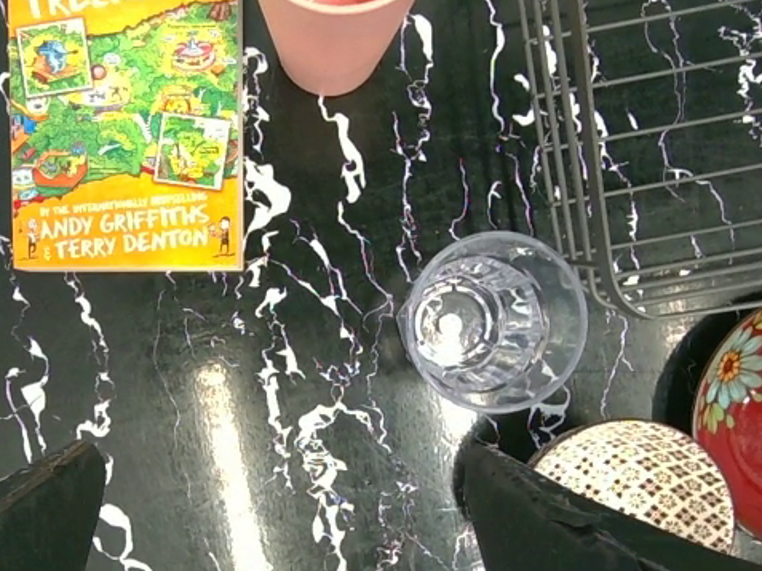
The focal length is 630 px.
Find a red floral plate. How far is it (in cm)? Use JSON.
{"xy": [748, 410], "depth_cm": 36.9}
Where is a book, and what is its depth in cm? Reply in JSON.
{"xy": [123, 69], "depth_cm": 34.5}
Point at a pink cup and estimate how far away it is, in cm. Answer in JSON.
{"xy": [333, 29], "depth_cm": 25.8}
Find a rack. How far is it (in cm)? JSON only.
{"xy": [673, 210], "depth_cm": 36.9}
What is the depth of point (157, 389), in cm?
38.2
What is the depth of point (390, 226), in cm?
37.2
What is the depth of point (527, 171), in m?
0.369
